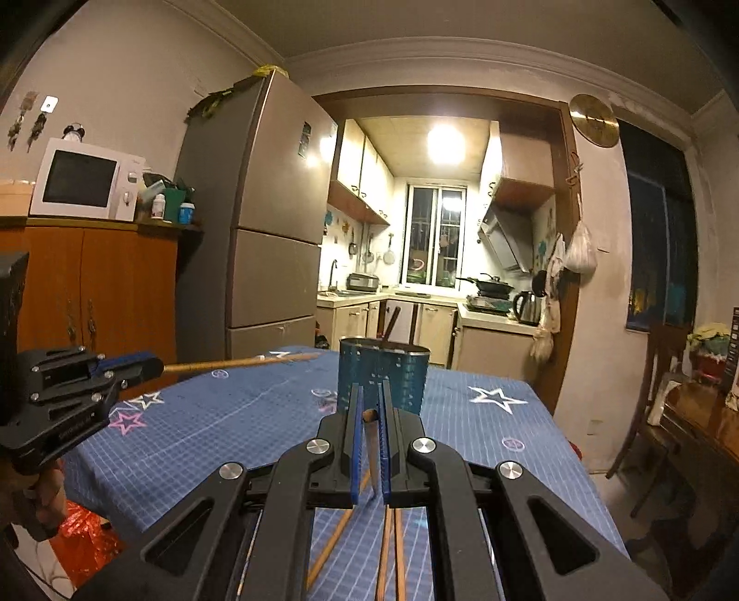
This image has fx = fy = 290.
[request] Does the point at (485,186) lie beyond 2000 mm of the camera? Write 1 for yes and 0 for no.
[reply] 1
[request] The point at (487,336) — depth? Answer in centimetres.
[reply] 154.1 cm
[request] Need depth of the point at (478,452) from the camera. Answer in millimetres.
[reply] 383 mm
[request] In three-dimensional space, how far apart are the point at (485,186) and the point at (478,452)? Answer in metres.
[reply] 2.621 m
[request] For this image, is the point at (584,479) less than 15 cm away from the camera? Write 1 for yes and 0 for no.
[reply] 0
